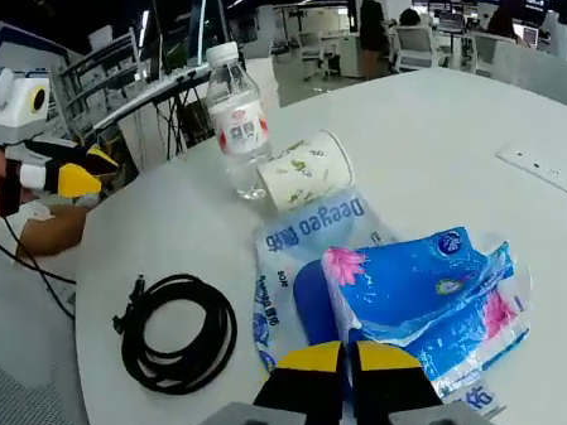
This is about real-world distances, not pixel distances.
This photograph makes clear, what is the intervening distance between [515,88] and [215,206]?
3.038ft

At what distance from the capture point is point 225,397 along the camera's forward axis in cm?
14.6

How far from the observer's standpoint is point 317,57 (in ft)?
12.591

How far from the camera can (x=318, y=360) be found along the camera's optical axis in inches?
3.39

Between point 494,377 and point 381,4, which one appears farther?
point 381,4

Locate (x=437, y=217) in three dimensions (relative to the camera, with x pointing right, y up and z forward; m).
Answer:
(0.145, -0.004, 0.222)

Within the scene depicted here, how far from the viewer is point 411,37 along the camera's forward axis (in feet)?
6.716

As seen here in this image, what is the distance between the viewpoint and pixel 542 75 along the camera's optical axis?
0.490 m

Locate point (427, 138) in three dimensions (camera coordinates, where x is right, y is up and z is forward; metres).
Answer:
(0.210, 0.115, 0.345)

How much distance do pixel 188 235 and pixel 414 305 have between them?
0.813 feet

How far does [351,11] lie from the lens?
3823 mm

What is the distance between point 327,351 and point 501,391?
0.126m

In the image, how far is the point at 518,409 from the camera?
78mm

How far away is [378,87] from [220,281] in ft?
2.013

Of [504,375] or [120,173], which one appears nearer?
[504,375]

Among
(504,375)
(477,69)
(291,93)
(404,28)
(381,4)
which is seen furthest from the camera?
(291,93)

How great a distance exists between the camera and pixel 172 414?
0.140 meters

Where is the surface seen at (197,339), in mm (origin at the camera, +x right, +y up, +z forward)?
(-68, -92, 175)

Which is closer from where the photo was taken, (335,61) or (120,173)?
(120,173)

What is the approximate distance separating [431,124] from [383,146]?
0.127m

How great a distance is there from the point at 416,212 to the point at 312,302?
0.137m

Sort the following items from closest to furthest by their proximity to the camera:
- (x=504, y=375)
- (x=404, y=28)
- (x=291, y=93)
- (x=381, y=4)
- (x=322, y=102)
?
1. (x=504, y=375)
2. (x=322, y=102)
3. (x=404, y=28)
4. (x=381, y=4)
5. (x=291, y=93)

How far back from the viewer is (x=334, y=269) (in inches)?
5.65
